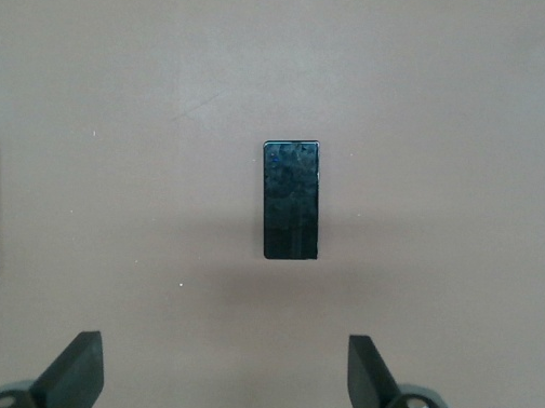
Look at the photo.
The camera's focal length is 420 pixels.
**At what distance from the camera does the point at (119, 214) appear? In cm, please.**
55.9 cm.

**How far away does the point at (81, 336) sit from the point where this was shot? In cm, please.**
14.3 cm.

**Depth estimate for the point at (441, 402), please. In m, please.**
0.598 m.

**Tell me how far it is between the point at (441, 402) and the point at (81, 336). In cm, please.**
59.3 cm.

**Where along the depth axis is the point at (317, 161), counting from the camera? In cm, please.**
54.0 cm.

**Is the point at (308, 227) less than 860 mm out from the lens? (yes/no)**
Yes.

